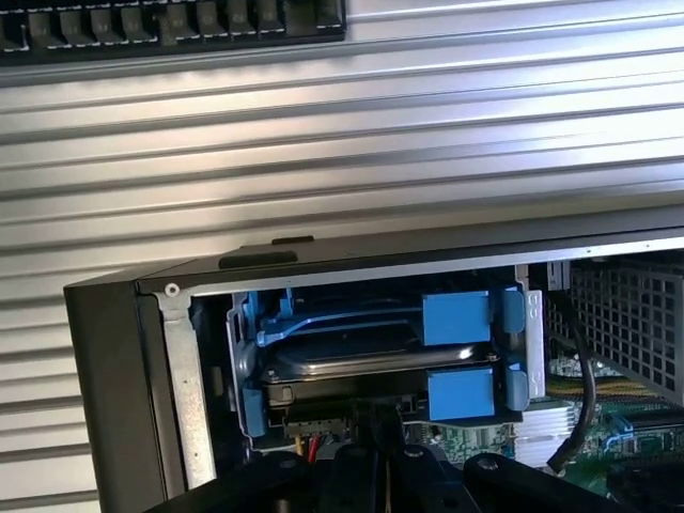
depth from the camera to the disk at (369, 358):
17.6 centimeters
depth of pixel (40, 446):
33.4 centimeters
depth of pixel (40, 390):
33.0 centimeters
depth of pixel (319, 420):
16.2 centimeters
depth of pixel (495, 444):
31.6 centimeters
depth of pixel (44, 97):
30.5 centimeters
